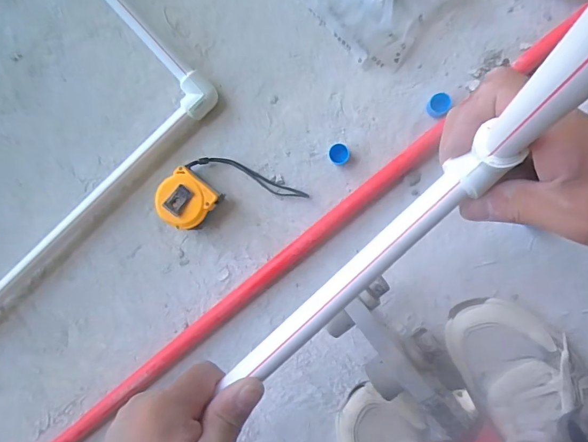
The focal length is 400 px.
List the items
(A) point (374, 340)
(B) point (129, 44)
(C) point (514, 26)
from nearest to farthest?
(A) point (374, 340) → (C) point (514, 26) → (B) point (129, 44)

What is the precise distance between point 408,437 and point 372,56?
415 mm

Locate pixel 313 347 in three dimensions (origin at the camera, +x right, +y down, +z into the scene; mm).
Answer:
(23, 150, 476)

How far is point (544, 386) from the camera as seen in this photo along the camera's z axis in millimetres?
383

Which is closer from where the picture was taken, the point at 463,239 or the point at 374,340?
the point at 374,340

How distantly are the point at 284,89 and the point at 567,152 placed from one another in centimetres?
33.5

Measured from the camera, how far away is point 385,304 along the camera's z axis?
46.7 cm

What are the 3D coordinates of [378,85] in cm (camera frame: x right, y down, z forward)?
(9.7, -15.6, 46.4)

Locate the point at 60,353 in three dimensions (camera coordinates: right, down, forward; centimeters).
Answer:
(-30.4, 17.2, 52.1)

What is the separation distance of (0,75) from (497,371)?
0.685 m

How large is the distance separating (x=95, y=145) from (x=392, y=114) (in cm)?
36.3

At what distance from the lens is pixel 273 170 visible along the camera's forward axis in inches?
18.98

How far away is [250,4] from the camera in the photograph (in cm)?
48.1

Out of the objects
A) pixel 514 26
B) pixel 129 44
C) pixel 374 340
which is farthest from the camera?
pixel 129 44

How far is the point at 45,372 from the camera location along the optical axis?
0.521 metres

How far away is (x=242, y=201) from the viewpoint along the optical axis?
1.602ft

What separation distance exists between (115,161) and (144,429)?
0.359 meters

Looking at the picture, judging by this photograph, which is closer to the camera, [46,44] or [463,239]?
[463,239]

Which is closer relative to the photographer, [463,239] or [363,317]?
[363,317]

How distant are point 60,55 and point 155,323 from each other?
360 mm

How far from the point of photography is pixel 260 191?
484 mm

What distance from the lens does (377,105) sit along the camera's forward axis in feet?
1.528

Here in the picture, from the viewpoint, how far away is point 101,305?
50.5cm
